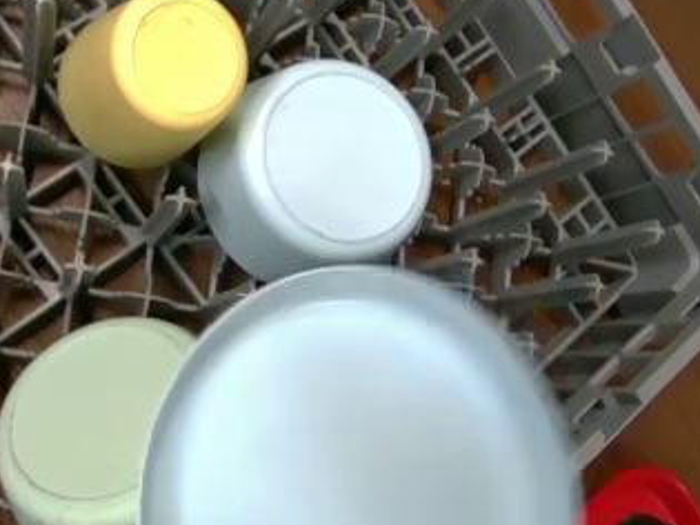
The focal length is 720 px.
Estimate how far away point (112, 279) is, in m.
0.397
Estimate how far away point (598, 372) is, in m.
0.404
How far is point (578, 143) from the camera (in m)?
0.467
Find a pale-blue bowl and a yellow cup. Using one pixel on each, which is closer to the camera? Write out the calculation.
Pale-blue bowl: at (314, 163), depth ~ 33.6 cm
Yellow cup: at (154, 72), depth ~ 28.6 cm
Comparison: 28.6 < 33.6
Closer: yellow cup
